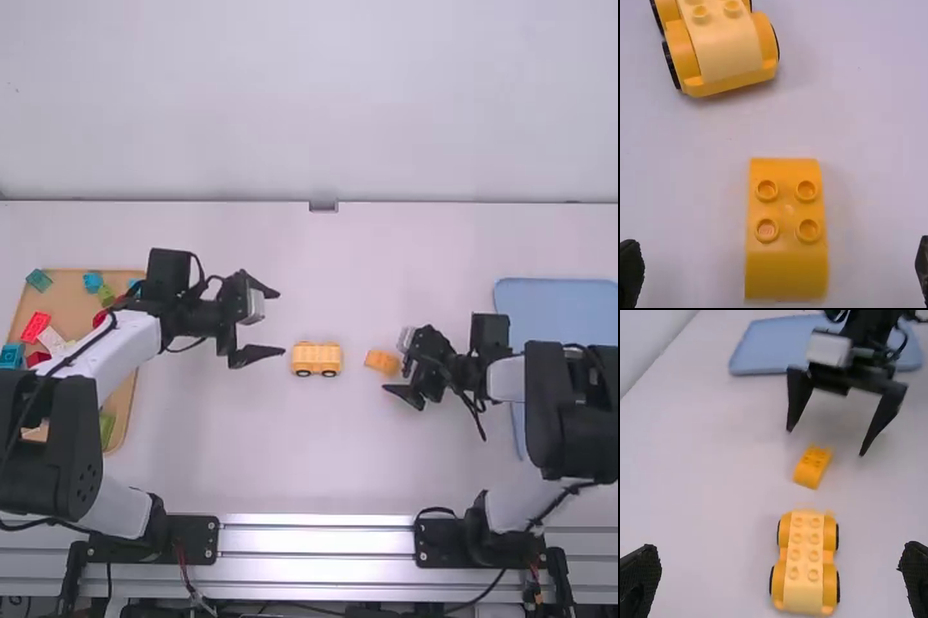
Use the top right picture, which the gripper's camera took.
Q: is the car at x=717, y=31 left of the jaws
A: Yes
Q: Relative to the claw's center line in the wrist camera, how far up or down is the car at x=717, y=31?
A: 64 mm up
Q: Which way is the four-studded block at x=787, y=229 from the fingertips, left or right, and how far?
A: 4 mm right
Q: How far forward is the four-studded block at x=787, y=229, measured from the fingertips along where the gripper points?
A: Approximately 14 mm
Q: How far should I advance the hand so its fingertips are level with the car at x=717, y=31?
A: Approximately 80 mm
